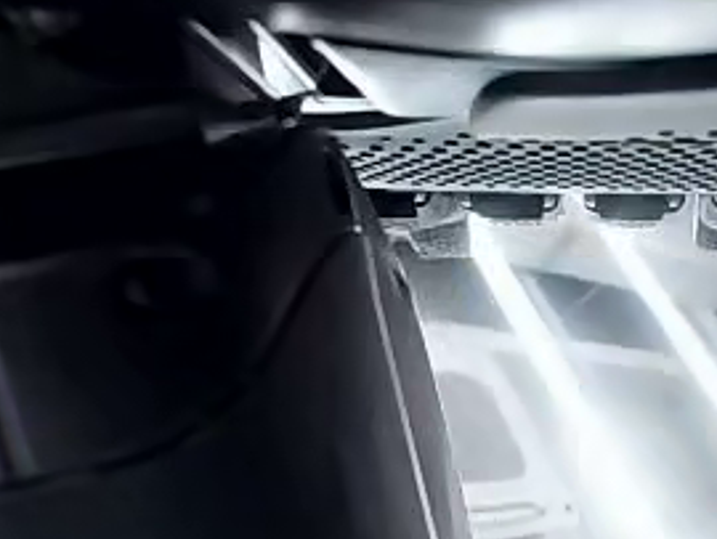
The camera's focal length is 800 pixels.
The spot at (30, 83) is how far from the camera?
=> The depth of the spot at (30, 83) is 58 mm.
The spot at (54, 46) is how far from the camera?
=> The depth of the spot at (54, 46) is 58 mm.
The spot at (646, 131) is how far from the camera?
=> The depth of the spot at (646, 131) is 66 mm.
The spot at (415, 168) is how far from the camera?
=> The depth of the spot at (415, 168) is 76 mm.
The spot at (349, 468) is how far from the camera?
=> The depth of the spot at (349, 468) is 59 mm.
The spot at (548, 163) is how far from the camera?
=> The depth of the spot at (548, 163) is 87 mm.
